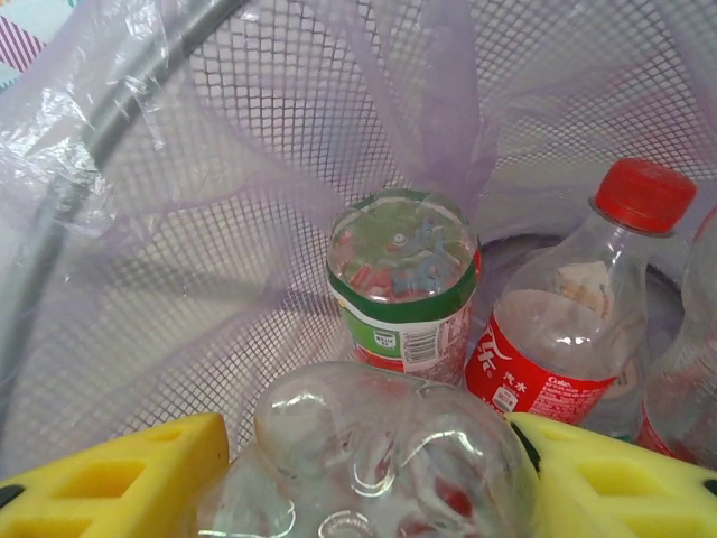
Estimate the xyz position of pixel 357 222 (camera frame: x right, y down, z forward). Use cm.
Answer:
(0.2, -1.9, 17.6)

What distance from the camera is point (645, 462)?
0.068 meters

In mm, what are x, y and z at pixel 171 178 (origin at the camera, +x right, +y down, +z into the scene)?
(-49, -25, 118)

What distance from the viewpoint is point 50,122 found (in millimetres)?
97

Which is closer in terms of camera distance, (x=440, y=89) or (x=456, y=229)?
(x=440, y=89)

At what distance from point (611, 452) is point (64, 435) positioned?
13.4 cm

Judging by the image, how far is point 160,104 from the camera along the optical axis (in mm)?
104

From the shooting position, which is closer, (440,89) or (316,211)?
(440,89)

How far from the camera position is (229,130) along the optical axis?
0.393ft

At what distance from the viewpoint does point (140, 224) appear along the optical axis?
119 millimetres

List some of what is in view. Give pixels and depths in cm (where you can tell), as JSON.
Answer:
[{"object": "clear bottle", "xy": [359, 432]}, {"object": "bin", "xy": [168, 224], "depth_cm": 12.6}]

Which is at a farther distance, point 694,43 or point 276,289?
point 276,289

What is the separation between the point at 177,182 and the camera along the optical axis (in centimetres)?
12.0

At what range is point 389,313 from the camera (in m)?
0.161

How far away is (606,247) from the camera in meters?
0.171

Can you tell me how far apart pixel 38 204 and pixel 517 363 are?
7.29 inches

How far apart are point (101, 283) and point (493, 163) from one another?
0.515ft

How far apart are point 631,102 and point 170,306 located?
16.2cm
